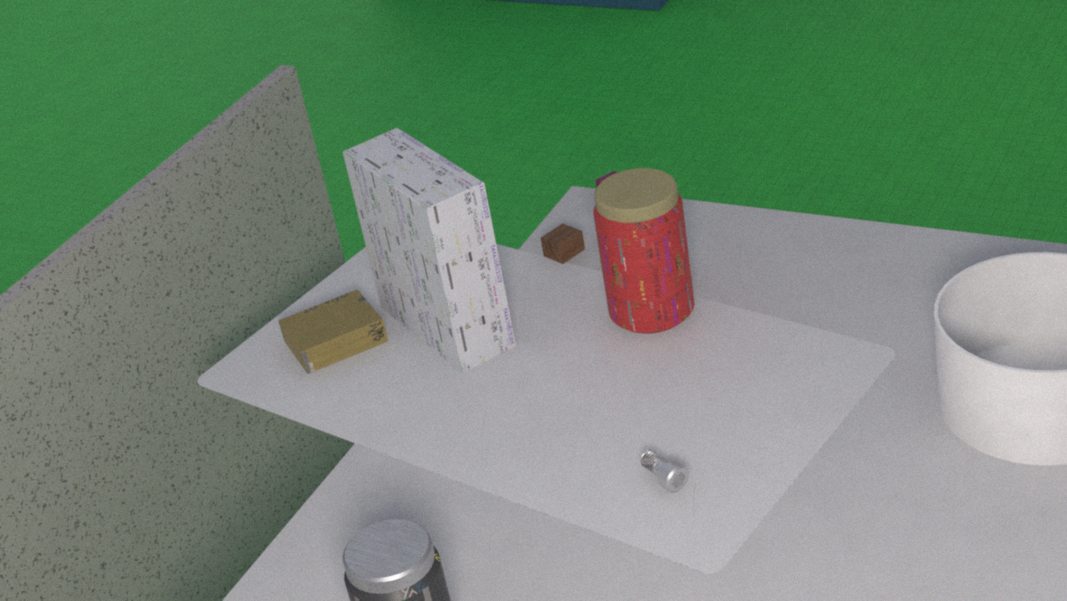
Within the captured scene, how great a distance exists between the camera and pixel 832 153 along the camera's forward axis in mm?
3441

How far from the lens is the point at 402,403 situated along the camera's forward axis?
1.51m

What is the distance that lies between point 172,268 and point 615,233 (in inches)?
21.16

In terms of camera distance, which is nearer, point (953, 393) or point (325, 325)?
point (953, 393)

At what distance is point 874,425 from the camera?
1388 millimetres

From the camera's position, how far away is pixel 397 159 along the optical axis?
1.52m

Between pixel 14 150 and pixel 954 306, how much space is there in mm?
3161

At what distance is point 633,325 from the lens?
60.60 inches

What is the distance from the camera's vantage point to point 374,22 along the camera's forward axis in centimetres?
438.2

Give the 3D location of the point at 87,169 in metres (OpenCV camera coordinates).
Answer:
(-1.067, -0.313, 3.915)

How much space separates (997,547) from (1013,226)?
1.98 m

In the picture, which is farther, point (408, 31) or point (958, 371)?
point (408, 31)

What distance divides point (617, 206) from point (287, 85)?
1.893ft

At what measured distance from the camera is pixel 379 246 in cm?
158.0

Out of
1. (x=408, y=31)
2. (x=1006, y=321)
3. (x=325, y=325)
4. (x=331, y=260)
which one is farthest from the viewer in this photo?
(x=408, y=31)

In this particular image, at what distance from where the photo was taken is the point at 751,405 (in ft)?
4.71

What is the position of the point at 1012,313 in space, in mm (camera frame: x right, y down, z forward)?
(417, 11, 1427)

